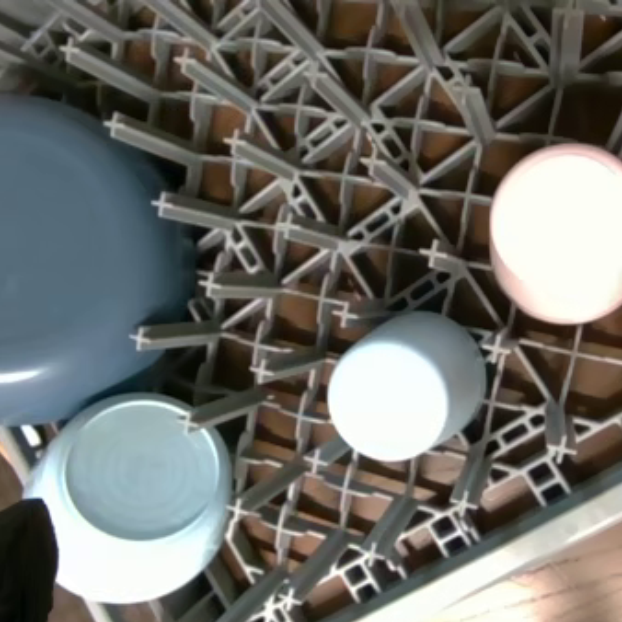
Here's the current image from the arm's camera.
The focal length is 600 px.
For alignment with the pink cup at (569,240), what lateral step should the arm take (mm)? The TCP must translate sideways to align with the pink cup at (569,240), by 77 millimeters to the right.
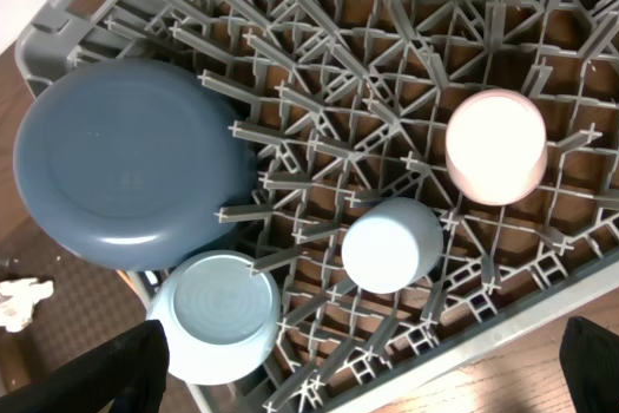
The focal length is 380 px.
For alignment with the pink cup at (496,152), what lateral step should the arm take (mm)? The TCP must translate sideways to align with the pink cup at (496,152), by 77 millimeters to the right.
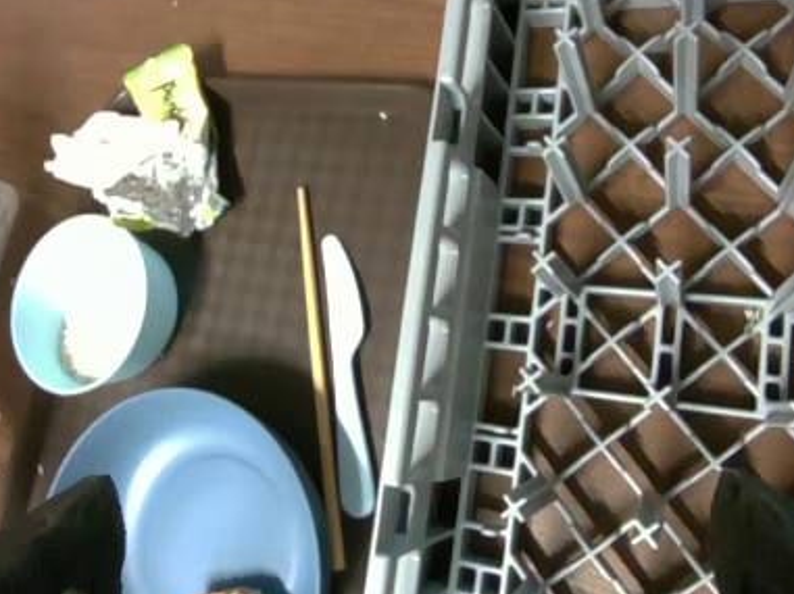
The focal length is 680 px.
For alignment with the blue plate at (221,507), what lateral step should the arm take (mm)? The TCP must translate sideways to align with the blue plate at (221,507), by 128 millimeters to the left.
